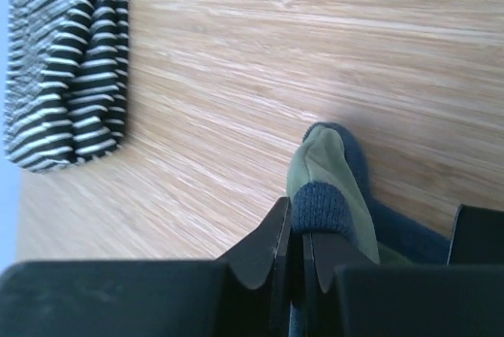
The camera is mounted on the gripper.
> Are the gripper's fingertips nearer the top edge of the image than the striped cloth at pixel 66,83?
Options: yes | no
no
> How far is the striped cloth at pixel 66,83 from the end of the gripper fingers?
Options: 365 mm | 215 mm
215 mm
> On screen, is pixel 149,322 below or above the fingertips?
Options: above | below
below
